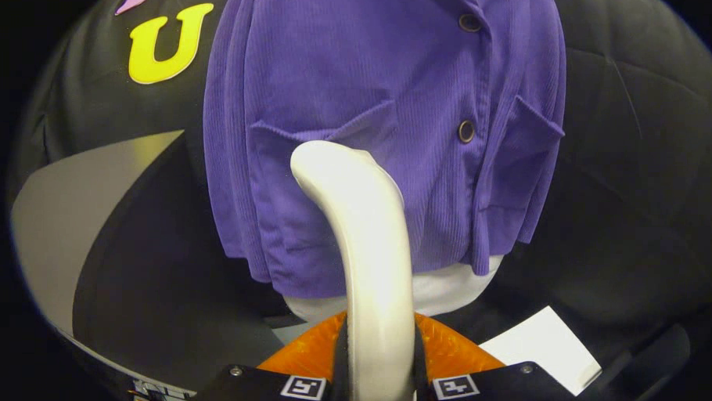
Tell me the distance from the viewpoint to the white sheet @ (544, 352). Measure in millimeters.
The camera is 366 millimeters from the white sheet @ (544, 352).

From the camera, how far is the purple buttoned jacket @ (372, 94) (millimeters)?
Maybe 203 millimeters.

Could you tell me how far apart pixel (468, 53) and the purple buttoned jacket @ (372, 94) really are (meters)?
They're about 0.101 meters apart.

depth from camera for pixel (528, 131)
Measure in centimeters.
It's roughly 20.0 centimeters from the lens.

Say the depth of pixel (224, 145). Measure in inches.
Looks like 8.7 inches.

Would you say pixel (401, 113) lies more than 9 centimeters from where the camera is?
yes

